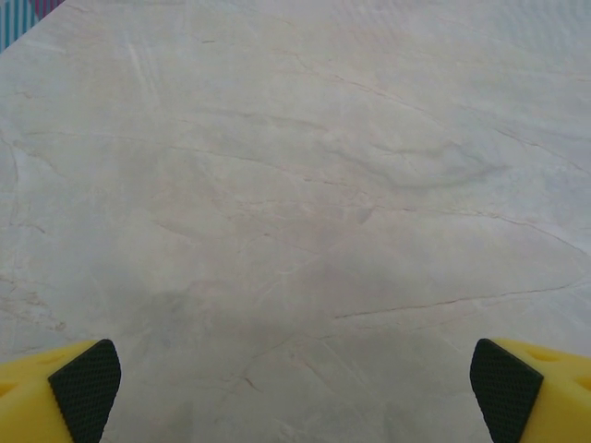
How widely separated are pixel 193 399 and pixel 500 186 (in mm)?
171

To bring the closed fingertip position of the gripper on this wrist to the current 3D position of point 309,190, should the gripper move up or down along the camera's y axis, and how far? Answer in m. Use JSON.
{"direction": "up", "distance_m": 0.051}

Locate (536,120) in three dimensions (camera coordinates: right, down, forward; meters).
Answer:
(0.145, -0.060, 0.211)

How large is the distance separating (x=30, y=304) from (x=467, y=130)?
0.759 feet

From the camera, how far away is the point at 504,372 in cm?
8.0

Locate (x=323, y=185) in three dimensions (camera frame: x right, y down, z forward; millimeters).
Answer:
(17, -19, 182)

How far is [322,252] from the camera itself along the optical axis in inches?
6.29

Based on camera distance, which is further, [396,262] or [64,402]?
[396,262]

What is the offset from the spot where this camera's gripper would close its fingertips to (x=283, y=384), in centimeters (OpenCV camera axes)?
(-0.3, 2.3, 3.6)

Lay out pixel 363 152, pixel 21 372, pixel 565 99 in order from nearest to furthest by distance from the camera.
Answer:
pixel 21 372 → pixel 363 152 → pixel 565 99

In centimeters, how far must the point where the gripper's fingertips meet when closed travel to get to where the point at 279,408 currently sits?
4.3

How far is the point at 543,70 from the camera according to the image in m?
0.239

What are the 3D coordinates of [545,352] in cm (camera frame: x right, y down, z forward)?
(5.7, 2.9, 8.0)

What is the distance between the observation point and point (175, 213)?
0.562 feet

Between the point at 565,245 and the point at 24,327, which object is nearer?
the point at 24,327

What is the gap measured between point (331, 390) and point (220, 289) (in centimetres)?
5.8

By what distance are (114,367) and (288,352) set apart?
63mm

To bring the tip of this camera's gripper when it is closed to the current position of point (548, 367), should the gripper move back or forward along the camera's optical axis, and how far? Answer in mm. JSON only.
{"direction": "back", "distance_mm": 21}

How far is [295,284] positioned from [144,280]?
0.063 meters

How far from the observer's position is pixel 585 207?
0.175m

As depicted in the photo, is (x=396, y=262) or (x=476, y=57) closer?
(x=396, y=262)

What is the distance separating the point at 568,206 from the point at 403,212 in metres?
0.082

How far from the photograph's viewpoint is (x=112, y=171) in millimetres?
186

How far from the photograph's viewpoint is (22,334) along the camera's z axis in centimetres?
13.8

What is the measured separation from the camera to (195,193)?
178 mm

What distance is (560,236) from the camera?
0.165 meters

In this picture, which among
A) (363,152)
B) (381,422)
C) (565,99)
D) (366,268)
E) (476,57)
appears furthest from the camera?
(476,57)
